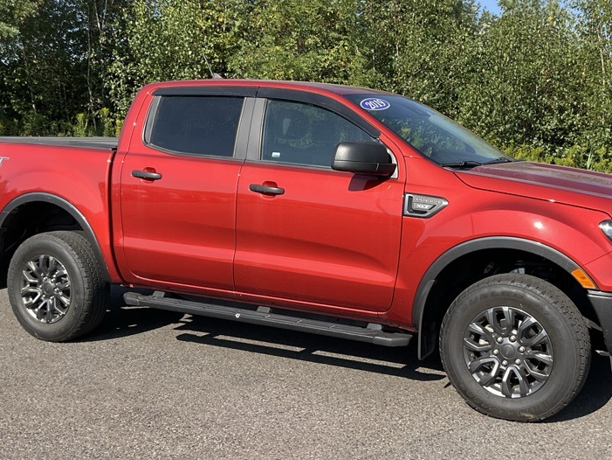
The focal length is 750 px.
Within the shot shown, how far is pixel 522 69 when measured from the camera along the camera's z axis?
13224 mm

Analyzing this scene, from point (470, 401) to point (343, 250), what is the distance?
1.14 metres

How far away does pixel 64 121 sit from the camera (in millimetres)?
24490

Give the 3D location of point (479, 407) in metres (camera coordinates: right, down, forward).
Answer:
(0.98, 0.99, 4.20)

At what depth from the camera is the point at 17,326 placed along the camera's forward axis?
243 inches

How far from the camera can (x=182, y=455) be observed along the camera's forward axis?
3729 millimetres

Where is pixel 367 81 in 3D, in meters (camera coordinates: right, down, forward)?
(1.30, -3.10, 15.53)

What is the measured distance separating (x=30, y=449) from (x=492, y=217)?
8.75ft

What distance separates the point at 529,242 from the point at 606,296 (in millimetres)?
478

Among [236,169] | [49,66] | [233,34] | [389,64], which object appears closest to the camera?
[236,169]

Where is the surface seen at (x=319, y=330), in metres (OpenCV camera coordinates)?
(0.09, 0.61, 4.64)

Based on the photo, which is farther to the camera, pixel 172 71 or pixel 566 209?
pixel 172 71

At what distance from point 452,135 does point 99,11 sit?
21.9 metres

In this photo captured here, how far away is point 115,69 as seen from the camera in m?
22.0

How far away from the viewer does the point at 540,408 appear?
4.03m

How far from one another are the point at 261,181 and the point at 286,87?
28.0 inches

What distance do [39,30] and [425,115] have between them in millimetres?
20313

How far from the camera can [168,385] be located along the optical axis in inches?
187

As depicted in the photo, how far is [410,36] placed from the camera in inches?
587

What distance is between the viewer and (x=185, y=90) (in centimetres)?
542

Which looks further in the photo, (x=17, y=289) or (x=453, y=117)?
(x=453, y=117)

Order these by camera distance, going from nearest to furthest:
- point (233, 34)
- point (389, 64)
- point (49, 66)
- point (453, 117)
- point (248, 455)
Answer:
point (248, 455), point (453, 117), point (389, 64), point (233, 34), point (49, 66)

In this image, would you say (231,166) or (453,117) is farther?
(453,117)
